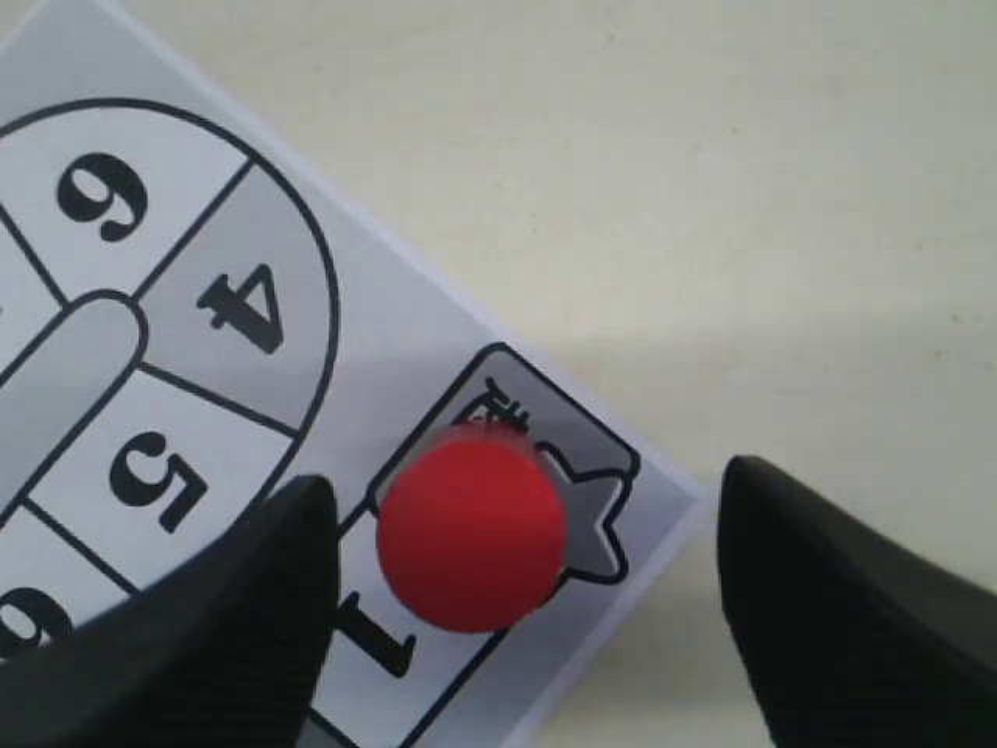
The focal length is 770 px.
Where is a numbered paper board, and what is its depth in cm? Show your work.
Location: (220, 334)
Endpoints: (69, 630), (393, 239)
Span in pixels = sqrt((393 - 69)^2 + (630 - 239)^2) = 508 px
True span ≈ 12.5 cm
Depth = focal length * true span / span in pixels = 770 * 12.5 / 508 = 18.9 cm
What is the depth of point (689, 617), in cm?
18.8
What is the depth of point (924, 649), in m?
0.065
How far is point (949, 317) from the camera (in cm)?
19.1
